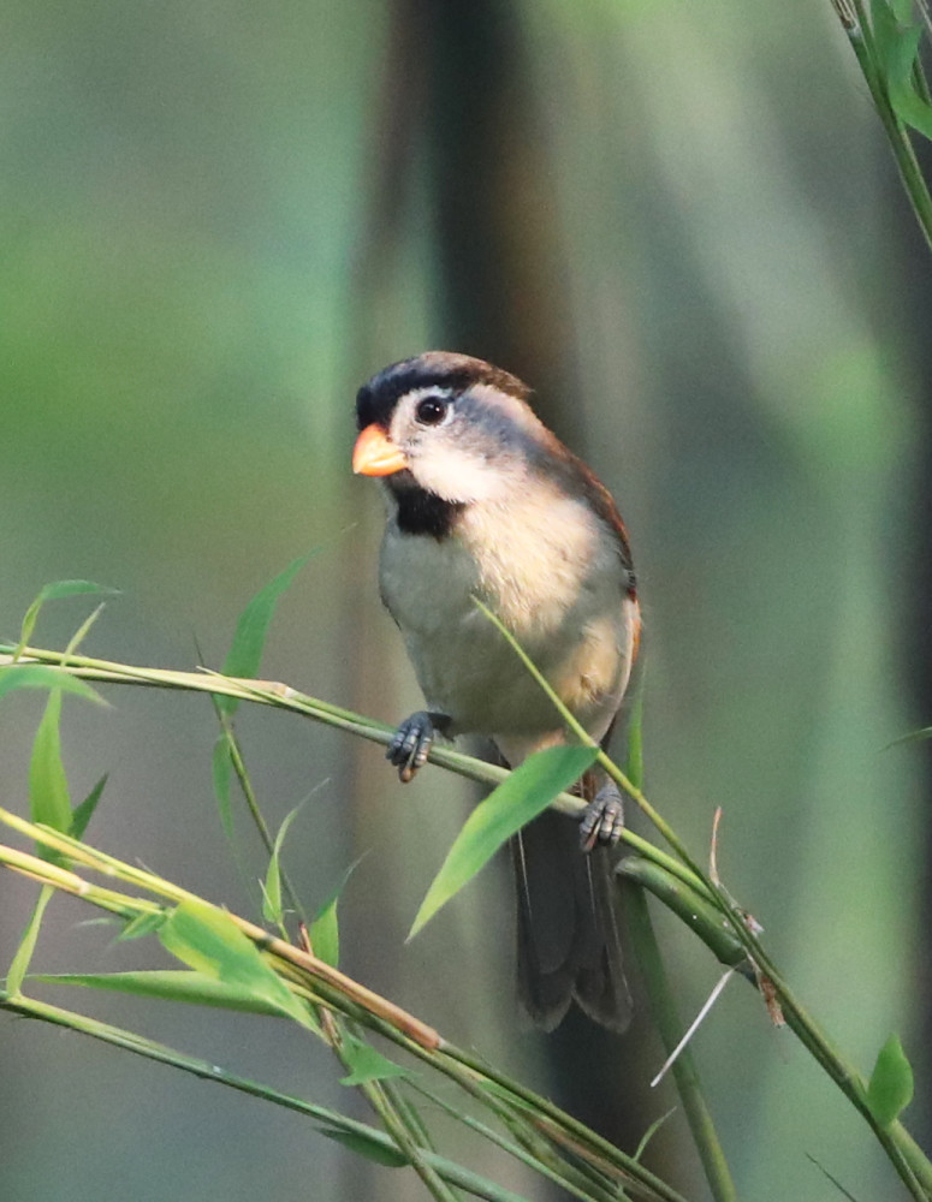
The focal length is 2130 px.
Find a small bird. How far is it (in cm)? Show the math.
Location: (554, 611)
Edges: (444, 351), (603, 1024)
Apparent size = √((603 − 444)² + (1024 − 351)²) = 692 px
Actual size ≈ 14.2 cm
Distance = focal length × actual size ÷ apparent size = 2130 × 14.2 ÷ 692 = 43.7 cm
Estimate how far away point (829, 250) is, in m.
0.473
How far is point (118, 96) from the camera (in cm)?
45.8
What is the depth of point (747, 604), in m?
0.474
